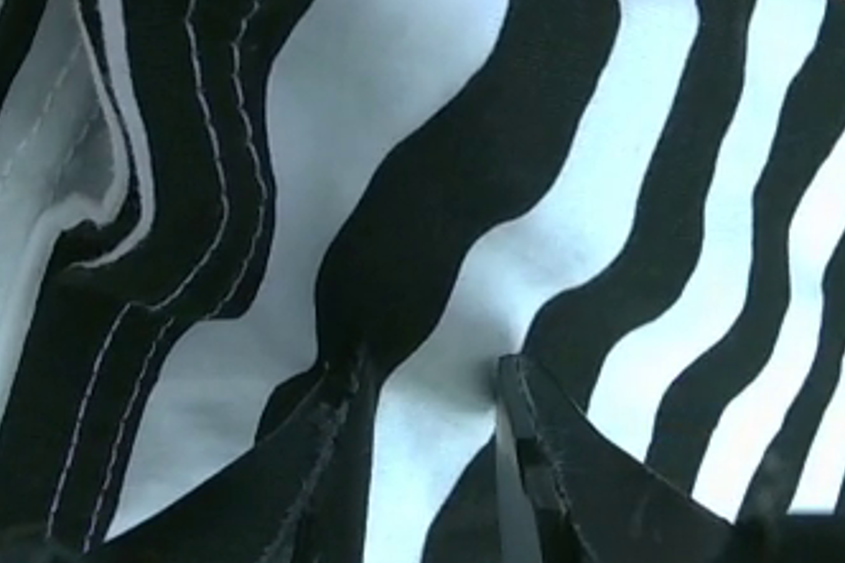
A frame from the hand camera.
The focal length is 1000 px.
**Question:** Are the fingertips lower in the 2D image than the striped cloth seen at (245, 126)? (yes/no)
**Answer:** yes

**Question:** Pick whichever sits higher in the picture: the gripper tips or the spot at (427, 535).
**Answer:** the gripper tips

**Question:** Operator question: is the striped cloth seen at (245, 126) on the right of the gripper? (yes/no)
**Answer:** no

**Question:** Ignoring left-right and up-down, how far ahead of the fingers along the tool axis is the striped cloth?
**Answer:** 0.9 cm

